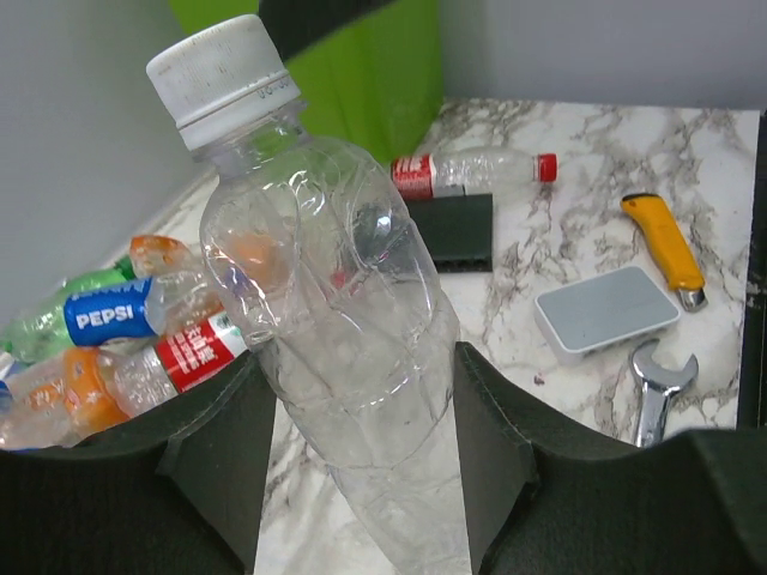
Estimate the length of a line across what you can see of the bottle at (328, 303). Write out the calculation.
Actual span ≈ 5.5 cm
Endpoints: (248, 344), (428, 254)
Span in pixels = sqrt((428 - 248)^2 + (344 - 254)^2) = 201 px
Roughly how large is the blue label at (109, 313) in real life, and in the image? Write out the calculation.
Actual span ≈ 7.4 cm
Endpoints: (66, 321), (144, 307)
Span in pixels = sqrt((144 - 66)^2 + (321 - 307)^2) = 79 px
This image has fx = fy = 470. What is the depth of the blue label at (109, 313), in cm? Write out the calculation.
Distance from the camera = focal length * actual span / span in pixels = 470 * 7.4 / 79 = 44.0 cm
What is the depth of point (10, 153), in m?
0.532
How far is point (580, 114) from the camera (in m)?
0.640
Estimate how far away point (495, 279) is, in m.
0.475
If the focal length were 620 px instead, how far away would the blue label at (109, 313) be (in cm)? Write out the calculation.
Distance from the camera = focal length * actual span / span in pixels = 620 * 7.4 / 79 = 58.1 cm
